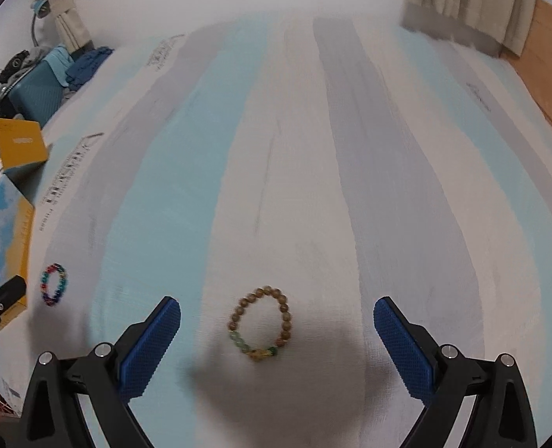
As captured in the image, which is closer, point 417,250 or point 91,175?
point 417,250

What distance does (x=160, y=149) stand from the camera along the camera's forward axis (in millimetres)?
345

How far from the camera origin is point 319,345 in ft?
0.614

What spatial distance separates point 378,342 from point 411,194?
0.601ft

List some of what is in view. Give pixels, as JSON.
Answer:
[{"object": "brown wooden-bead bracelet", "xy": [260, 323]}, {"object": "colourful bracelet", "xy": [53, 284]}]

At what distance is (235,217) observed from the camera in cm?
26.2

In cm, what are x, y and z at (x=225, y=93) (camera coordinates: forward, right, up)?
(42.9, -10.3, 26.5)

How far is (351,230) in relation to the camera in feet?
0.802

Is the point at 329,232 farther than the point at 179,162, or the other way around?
the point at 179,162

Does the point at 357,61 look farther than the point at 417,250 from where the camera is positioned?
Yes

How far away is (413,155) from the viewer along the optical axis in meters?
0.306

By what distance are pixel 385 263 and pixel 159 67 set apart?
0.809 meters

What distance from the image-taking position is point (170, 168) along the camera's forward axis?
1.044 ft

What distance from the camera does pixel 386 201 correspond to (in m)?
0.263

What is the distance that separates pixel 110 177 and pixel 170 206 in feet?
0.516

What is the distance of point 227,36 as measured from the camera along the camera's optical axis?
62.5cm

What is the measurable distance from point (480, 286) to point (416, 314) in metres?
0.101

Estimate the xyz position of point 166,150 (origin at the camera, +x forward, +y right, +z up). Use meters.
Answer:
(0.343, -0.174, 0.119)
